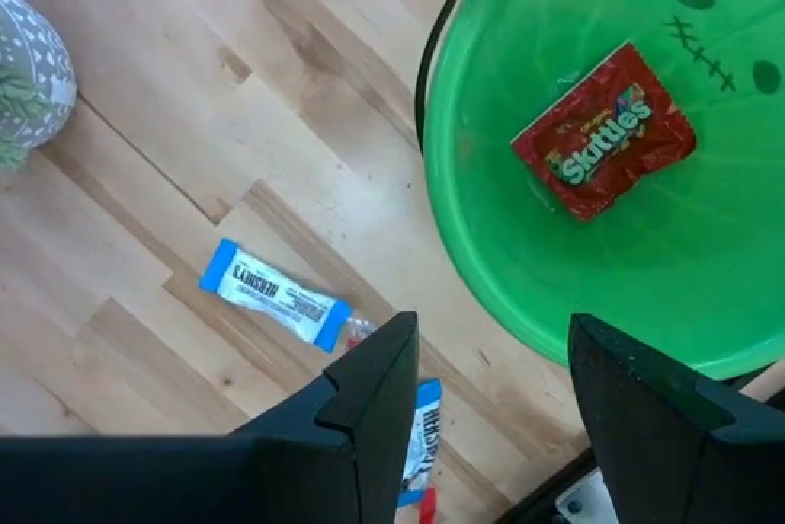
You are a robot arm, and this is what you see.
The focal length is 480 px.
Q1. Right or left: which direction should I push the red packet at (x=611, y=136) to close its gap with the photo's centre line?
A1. Left.

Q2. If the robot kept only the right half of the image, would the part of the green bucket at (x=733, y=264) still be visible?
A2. Yes.

